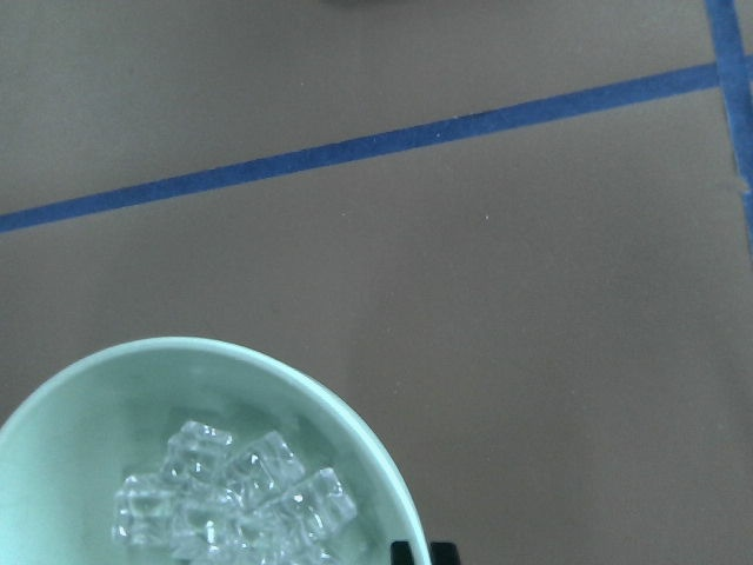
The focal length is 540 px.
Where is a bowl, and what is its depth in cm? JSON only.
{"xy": [95, 426], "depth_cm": 19.5}
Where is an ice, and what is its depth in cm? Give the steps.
Position in the image: (200, 447)
Edges: (190, 481), (204, 424)
Apparent size = sqrt((204 - 190)**2 + (481 - 424)**2) = 59 px
Physical size ~ 2.1 cm
Depth = focal length * physical size / apparent size = 540 * 2.1 / 59 = 19.2 cm
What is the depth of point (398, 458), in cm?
23.4
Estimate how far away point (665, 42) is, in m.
0.216
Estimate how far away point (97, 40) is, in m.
0.293
